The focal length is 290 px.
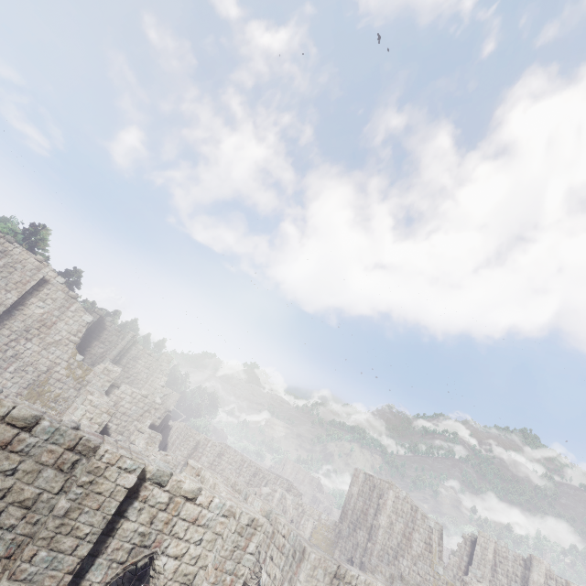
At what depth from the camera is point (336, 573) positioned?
11648 mm

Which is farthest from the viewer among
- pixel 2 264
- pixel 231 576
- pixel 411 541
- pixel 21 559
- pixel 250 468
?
pixel 250 468

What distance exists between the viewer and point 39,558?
23.1ft

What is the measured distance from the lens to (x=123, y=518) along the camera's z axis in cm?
836

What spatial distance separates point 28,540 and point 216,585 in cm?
543

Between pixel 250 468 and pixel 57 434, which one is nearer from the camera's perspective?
pixel 57 434

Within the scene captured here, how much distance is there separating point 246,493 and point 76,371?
56.9ft

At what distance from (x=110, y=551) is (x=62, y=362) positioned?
20689 millimetres

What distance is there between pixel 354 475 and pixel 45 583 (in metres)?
35.7

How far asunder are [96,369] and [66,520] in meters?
20.4

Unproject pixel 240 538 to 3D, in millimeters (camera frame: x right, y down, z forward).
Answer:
(-1746, 8155, 9719)

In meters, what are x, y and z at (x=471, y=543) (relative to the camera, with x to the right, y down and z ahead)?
(19.12, 26.88, 31.45)

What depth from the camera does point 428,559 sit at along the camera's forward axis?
25469mm

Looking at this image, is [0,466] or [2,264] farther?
[2,264]

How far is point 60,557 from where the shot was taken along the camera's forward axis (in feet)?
23.8

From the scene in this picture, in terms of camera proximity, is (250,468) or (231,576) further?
(250,468)

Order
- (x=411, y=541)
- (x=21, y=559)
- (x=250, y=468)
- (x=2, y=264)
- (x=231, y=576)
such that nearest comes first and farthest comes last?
(x=21, y=559) → (x=231, y=576) → (x=2, y=264) → (x=411, y=541) → (x=250, y=468)

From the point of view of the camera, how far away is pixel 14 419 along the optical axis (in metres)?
7.42

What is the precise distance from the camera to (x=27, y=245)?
54719mm

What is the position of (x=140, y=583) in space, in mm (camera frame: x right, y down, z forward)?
(-6081, 11596, 11688)

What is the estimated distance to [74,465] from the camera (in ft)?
26.1

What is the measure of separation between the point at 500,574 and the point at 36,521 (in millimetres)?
40064

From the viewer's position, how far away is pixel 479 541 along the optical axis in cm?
3022
